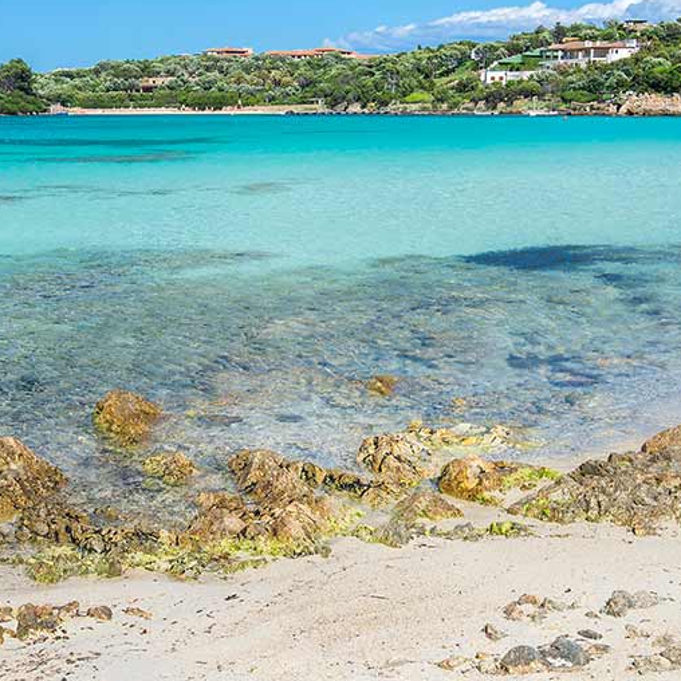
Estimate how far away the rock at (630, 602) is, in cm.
702.0
